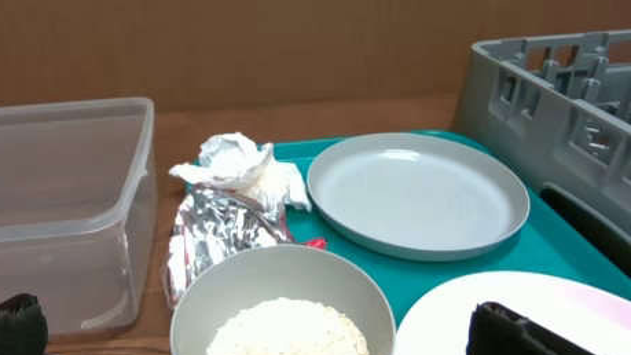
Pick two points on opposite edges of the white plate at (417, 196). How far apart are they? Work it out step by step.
Real span ≈ 18.5 cm
Edge pixels: (308, 180), (527, 213)
Apparent span = sqrt((527 - 308)^2 + (213 - 180)^2) = 221 px
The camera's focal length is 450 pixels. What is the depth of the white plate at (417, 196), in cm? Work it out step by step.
Distance = focal length * real span / apparent span = 450 * 18.5 / 221 = 37.7 cm
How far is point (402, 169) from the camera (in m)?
0.450
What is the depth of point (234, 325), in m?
0.284
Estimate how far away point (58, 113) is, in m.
0.387
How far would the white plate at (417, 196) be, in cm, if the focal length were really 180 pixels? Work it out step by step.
Distance = focal length * real span / apparent span = 180 * 18.5 / 221 = 15.1 cm
